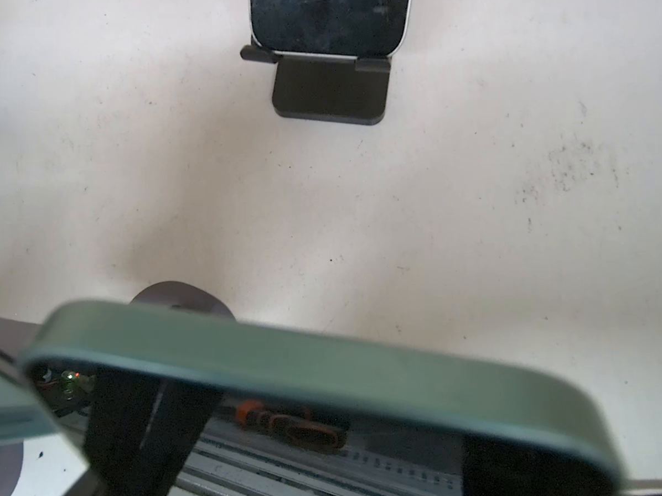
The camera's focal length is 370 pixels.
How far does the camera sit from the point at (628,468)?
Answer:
About 20.4 centimeters.
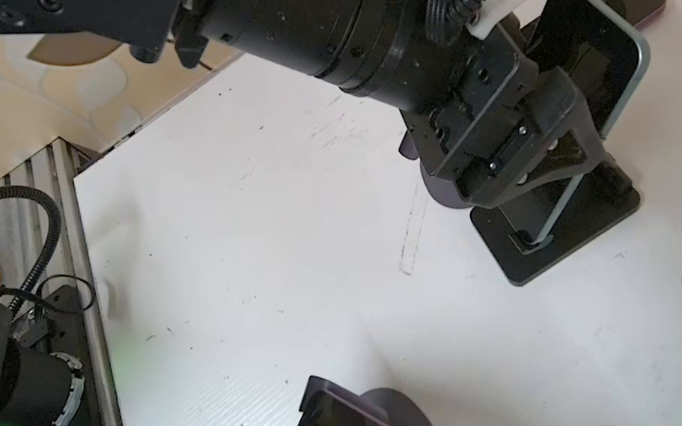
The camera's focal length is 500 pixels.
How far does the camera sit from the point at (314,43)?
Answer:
About 19.7 centimeters.
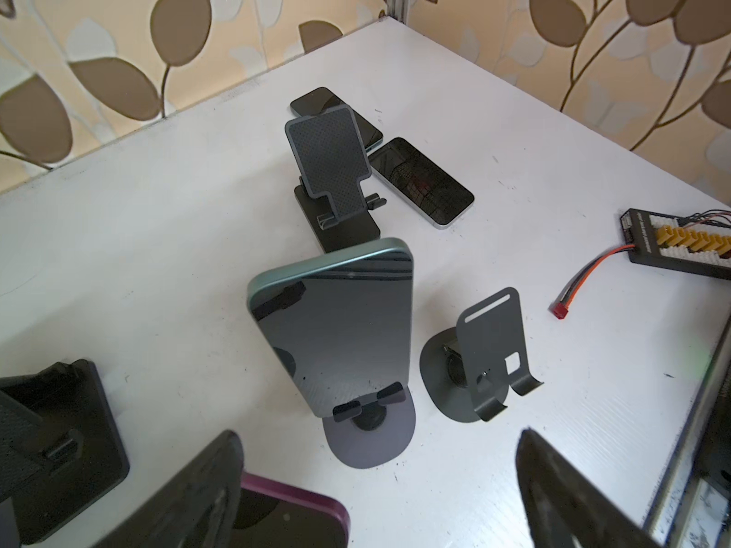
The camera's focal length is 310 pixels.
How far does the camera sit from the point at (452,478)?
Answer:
About 25.3 centimeters.
